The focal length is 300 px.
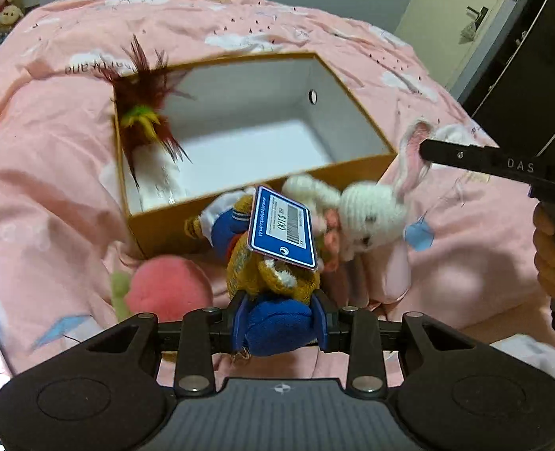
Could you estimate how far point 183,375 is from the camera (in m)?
0.063

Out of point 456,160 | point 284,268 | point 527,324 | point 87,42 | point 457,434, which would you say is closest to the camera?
point 457,434

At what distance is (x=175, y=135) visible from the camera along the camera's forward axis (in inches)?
16.07

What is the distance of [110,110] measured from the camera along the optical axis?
1.108 ft

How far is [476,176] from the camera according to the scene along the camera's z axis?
1.082ft

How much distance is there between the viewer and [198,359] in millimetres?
71

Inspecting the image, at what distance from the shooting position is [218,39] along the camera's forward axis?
1.994ft

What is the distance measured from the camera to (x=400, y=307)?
288 millimetres

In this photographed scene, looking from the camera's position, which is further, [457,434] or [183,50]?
[183,50]

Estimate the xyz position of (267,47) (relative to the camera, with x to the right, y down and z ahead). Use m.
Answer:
(-0.028, -0.456, 0.661)

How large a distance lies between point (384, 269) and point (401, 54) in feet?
3.288

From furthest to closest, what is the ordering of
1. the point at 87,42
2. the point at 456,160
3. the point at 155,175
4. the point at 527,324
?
the point at 87,42 > the point at 155,175 > the point at 527,324 > the point at 456,160

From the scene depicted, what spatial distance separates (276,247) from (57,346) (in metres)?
0.160

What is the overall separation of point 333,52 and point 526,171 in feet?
2.782

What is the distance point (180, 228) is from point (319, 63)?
315mm

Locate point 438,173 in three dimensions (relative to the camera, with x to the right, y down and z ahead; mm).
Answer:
(227, -74, 368)

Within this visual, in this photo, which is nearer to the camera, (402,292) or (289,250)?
(289,250)

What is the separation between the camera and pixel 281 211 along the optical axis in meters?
0.157

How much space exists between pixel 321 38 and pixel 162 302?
3.284 ft

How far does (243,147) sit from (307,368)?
0.312 meters

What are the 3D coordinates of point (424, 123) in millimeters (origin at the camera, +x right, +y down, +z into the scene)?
(110, -77, 194)

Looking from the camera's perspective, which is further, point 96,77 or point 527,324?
point 96,77

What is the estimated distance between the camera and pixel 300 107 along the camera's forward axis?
1.572 ft
